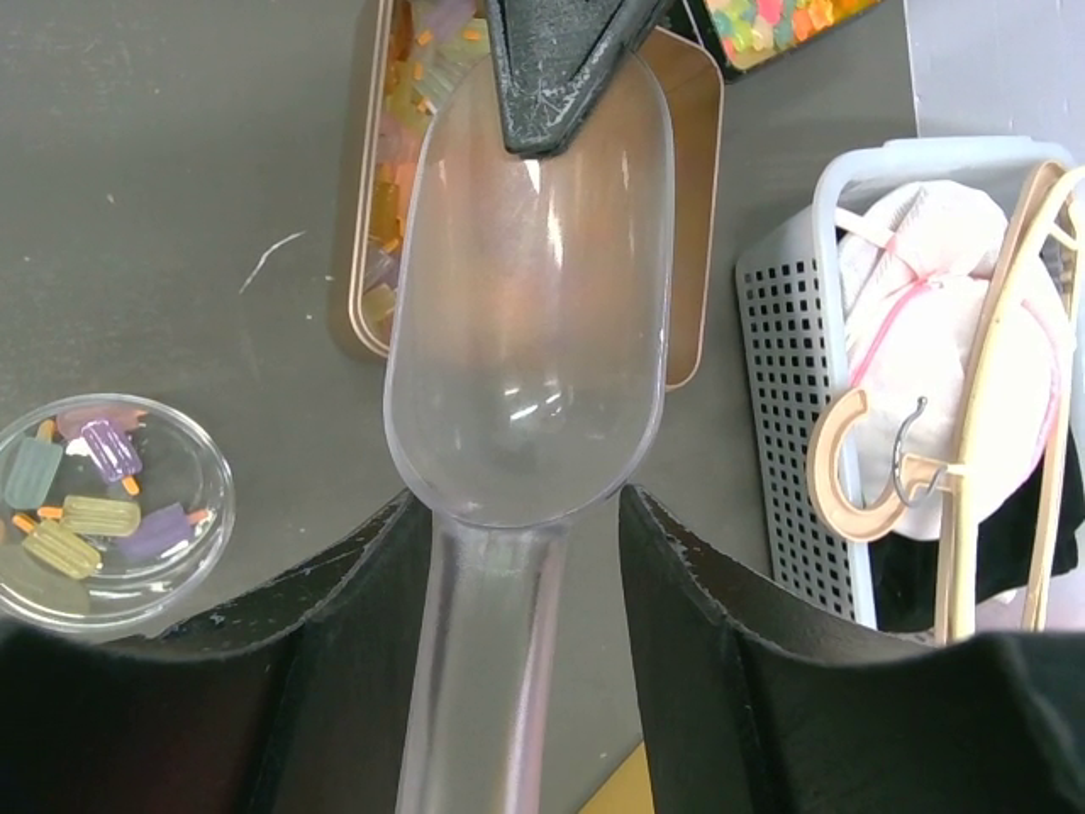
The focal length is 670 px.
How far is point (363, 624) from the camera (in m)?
0.090
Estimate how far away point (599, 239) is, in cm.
15.4
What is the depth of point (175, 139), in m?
0.288
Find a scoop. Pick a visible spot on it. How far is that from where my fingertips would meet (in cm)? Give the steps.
Where the fingertips would meet: pixel (525, 503), depth: about 14.9 cm
Scoop: pixel (526, 385), depth: about 14.8 cm
Forward = object depth - fingertip depth = 14.8 - 14.9 = -0.1 cm
Right of the fingertips: about 0.0 cm
Down from the fingertips: about -2.6 cm
Distance = sqrt(forward^2 + right^2 + down^2) = sqrt((-0.1)^2 + 0.0^2 + (-2.6)^2) = 2.6 cm
